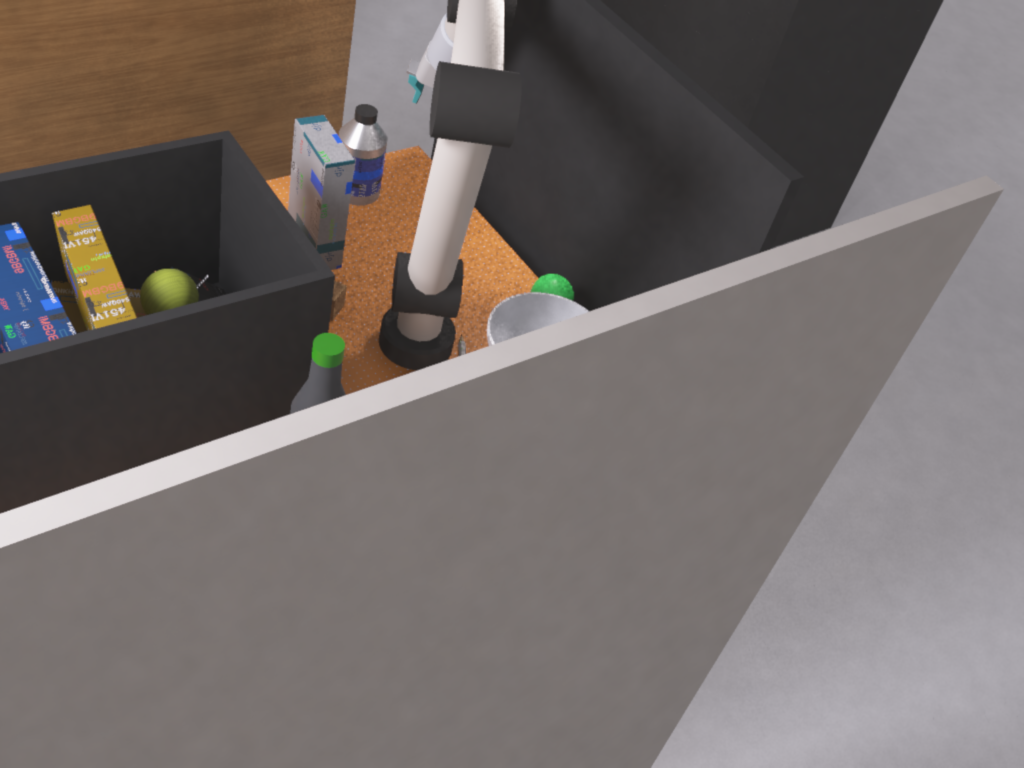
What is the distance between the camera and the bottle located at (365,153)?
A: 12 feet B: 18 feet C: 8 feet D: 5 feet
D: 5 feet
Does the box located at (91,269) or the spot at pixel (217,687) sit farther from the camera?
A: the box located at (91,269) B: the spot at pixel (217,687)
A: the box located at (91,269)
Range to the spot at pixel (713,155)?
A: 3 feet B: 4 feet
B: 4 feet
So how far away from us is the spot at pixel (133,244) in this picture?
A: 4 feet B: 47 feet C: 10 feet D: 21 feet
A: 4 feet
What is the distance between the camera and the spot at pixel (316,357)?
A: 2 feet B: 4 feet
B: 4 feet
